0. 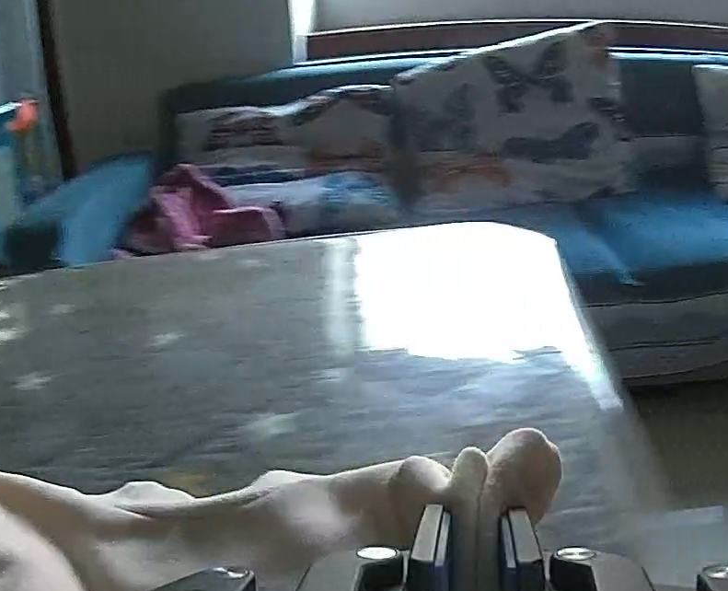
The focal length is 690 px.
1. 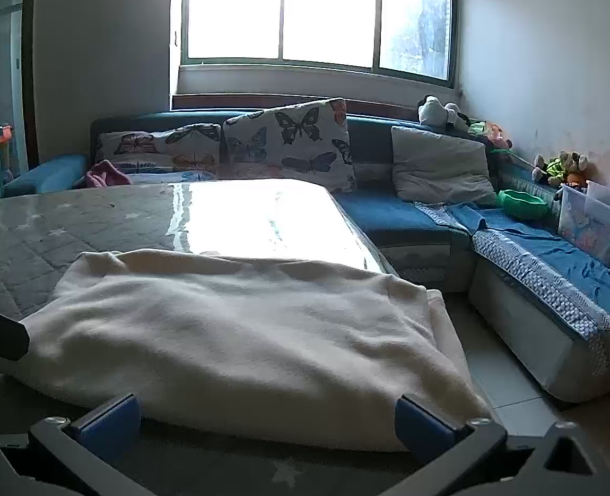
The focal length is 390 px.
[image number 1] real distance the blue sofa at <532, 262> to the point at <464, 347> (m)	0.39
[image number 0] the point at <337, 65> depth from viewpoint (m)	1.81
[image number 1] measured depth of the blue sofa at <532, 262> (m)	1.21
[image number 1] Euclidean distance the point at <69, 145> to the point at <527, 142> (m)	2.47
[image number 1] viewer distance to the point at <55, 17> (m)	1.45
